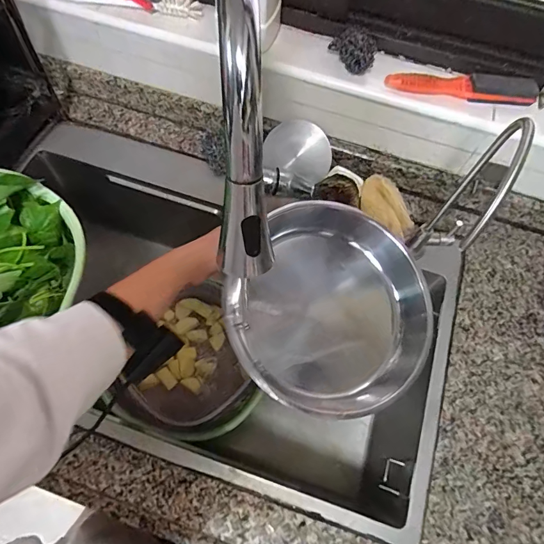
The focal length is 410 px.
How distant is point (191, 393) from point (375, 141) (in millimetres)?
510

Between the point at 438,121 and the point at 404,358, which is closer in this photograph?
the point at 404,358

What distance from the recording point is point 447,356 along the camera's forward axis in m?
0.577

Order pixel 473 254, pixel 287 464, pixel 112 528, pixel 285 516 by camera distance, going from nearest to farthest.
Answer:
pixel 285 516
pixel 112 528
pixel 473 254
pixel 287 464

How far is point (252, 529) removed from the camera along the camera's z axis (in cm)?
47.9

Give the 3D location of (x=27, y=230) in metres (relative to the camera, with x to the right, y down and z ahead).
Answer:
(-0.318, -0.054, 0.531)

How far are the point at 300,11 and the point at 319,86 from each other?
0.372 feet

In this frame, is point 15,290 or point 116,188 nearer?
point 15,290

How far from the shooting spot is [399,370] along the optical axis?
0.515 m

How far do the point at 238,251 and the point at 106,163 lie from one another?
1.516 feet

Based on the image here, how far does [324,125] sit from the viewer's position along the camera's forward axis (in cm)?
64.7

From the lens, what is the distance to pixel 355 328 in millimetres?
615

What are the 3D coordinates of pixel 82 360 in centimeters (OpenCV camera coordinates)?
(-16.9, 7.9, 36.4)

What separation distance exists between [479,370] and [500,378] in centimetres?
2.9

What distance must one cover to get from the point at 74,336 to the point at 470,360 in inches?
20.05

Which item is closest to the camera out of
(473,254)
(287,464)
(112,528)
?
(112,528)

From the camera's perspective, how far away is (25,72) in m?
0.721

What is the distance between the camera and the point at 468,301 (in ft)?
2.010

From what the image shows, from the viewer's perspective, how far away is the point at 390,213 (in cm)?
63.6

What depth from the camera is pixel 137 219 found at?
2.777 ft

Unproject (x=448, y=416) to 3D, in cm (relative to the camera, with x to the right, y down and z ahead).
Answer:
(23.6, 19.3, 54.3)

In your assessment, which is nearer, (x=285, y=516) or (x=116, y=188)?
(x=285, y=516)

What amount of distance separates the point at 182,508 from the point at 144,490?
0.051m
